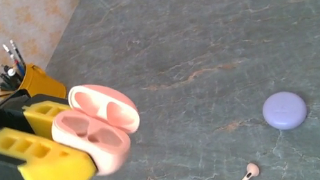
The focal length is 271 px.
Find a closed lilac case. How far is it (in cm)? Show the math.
Position in the image: (284, 109)
Endpoints: (285, 91), (285, 129)
Apparent span = 129 - 91 = 38 px
True span ~ 4.9 cm
Depth = focal length * true span / apparent span = 271 * 4.9 / 38 = 34.9 cm
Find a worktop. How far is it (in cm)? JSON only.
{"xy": [215, 15], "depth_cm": 48.2}
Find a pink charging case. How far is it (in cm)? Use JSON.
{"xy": [94, 129], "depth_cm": 16.0}
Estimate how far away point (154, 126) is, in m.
0.465
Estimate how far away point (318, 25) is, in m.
0.371
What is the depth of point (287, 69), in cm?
37.2
